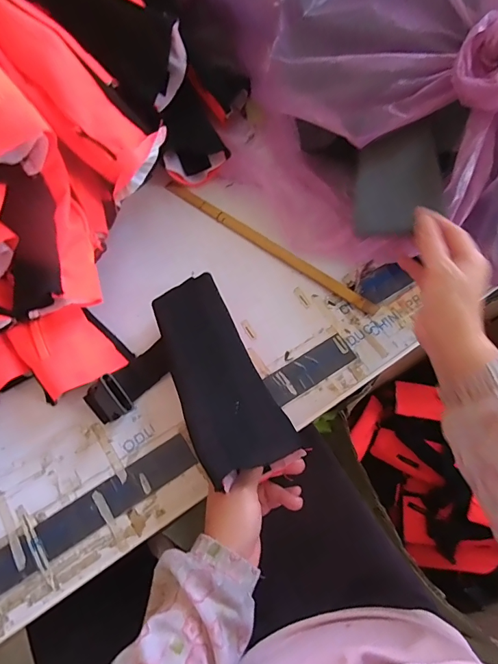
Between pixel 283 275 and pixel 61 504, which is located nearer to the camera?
pixel 61 504

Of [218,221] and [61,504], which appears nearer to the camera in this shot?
[61,504]

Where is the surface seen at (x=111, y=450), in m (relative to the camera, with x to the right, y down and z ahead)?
(-0.150, 0.130, 0.448)

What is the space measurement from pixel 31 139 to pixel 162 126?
148 millimetres

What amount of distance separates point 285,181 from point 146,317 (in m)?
0.25

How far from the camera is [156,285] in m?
0.53

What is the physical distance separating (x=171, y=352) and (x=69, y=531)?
20.8 centimetres

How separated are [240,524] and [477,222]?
40.7 centimetres

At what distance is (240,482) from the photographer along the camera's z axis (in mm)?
385

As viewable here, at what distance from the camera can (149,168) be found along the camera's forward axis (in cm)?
47.2

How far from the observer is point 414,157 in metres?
0.46

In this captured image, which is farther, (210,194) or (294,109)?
(210,194)

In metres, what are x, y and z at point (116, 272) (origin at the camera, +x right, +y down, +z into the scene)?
(-0.174, -0.079, 0.535)

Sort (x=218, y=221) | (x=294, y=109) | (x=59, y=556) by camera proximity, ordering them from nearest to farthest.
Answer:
(x=59, y=556) < (x=294, y=109) < (x=218, y=221)

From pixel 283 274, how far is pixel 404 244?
5.93 inches

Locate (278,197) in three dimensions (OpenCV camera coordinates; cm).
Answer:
(3.9, -17.9, 54.3)

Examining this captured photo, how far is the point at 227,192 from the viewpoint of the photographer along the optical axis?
574 mm

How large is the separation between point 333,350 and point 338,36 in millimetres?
368

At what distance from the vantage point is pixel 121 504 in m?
0.43

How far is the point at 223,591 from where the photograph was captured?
0.33 m

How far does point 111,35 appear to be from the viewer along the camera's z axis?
51.5 cm

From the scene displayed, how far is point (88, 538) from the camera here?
0.41 metres

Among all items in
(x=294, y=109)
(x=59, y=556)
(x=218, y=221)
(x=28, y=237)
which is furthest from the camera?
(x=218, y=221)
